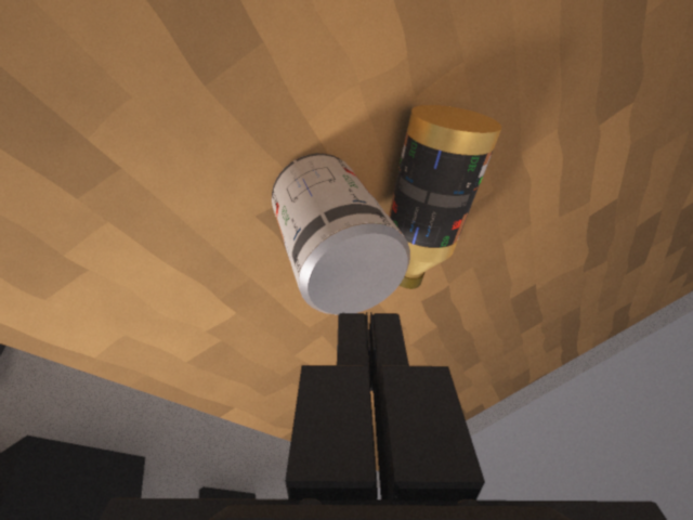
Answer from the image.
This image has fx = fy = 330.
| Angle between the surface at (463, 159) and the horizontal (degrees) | 13° |
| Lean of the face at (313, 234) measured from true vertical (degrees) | 0° |
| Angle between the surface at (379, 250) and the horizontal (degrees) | 0° |
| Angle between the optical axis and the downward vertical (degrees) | 44° |
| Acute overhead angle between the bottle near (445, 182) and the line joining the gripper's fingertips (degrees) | 84° |
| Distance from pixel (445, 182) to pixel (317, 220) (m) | 0.11 meters |
